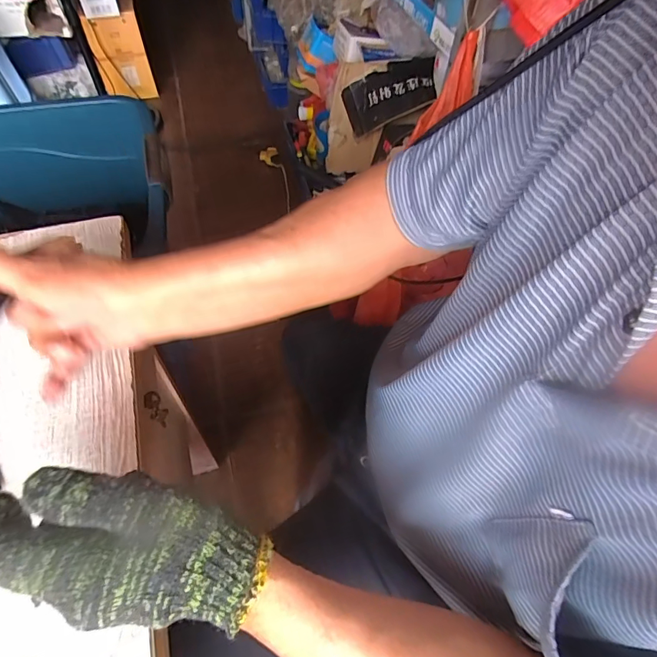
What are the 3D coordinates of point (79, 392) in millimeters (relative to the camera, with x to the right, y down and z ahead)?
(-209, 54, 364)

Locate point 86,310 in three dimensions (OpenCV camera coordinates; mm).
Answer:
(-169, -13, 302)

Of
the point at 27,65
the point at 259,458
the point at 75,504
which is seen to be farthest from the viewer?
the point at 27,65

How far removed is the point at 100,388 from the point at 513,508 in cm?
33.2

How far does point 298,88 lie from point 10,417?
186.5 cm

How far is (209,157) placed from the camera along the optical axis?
1.83 metres

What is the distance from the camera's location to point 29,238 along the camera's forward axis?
0.47 meters

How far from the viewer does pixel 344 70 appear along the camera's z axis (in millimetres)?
852

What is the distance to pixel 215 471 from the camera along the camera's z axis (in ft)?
3.49

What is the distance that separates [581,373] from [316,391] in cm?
94.7

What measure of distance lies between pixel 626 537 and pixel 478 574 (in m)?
0.16

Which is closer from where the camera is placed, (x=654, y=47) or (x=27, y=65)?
(x=654, y=47)

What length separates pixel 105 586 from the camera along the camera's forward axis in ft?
0.72

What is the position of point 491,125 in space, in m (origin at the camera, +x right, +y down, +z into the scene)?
(0.103, -0.129, 0.274)

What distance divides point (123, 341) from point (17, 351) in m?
0.13

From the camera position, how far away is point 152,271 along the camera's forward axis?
30.9cm

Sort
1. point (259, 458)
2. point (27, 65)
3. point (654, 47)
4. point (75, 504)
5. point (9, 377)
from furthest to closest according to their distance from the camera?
point (27, 65)
point (259, 458)
point (9, 377)
point (75, 504)
point (654, 47)

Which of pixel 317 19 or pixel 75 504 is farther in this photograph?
pixel 317 19

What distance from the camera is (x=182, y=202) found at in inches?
69.83

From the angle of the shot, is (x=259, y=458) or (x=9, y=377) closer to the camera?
(x=9, y=377)

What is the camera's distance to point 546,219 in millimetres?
249

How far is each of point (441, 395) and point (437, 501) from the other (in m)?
0.09

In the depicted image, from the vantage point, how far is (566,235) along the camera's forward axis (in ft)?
0.79
